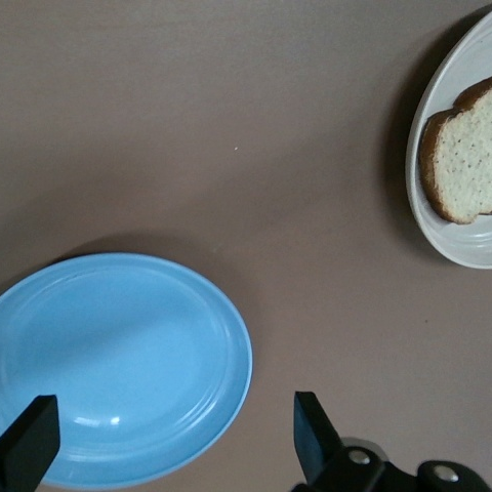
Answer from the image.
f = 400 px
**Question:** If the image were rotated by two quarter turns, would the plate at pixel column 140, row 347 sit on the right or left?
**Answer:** right

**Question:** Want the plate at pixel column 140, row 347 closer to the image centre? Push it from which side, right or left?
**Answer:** left

